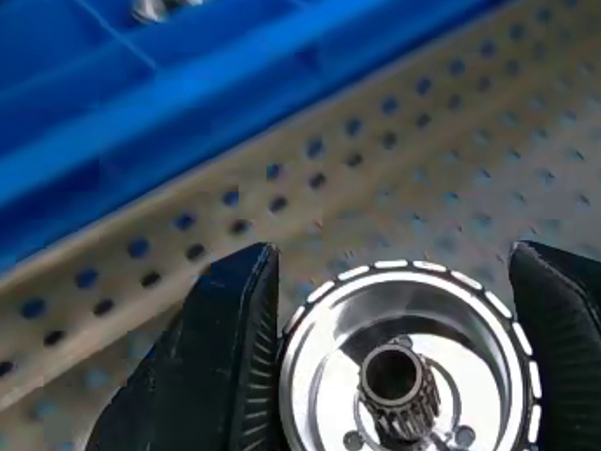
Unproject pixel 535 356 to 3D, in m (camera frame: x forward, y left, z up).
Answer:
(0.091, -0.031, -0.017)

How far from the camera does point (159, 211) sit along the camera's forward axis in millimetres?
178

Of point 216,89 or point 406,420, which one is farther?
point 216,89

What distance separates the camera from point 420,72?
8.33 inches

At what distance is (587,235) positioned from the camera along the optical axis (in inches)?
7.90

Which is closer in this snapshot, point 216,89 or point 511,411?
point 511,411

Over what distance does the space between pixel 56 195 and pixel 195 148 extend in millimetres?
40

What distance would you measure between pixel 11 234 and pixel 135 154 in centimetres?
3.7

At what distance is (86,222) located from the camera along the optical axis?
0.18 metres

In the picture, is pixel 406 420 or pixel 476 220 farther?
pixel 476 220

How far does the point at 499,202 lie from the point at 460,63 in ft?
0.16

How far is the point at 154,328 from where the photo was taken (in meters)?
0.19

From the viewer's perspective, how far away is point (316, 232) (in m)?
0.21

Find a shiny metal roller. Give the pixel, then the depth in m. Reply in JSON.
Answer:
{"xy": [408, 420], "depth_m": 0.085}

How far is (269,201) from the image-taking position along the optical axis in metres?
0.20

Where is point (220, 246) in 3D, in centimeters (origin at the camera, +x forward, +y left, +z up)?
(19.7, 2.3, -0.6)

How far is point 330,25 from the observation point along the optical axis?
0.20 m

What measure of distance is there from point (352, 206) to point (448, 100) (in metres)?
0.05
